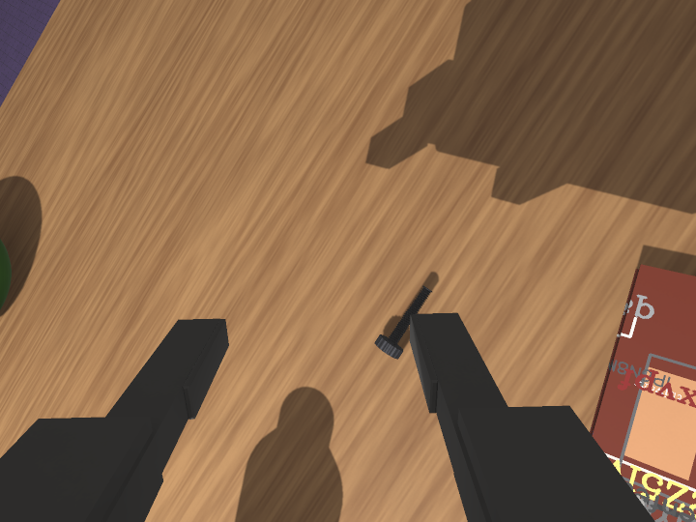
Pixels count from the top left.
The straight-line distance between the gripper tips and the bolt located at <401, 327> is 8.1 cm.
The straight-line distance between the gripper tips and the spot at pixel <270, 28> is 25.1 cm.
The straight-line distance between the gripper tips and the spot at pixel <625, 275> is 14.0 cm.
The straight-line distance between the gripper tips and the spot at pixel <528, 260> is 11.7 cm.
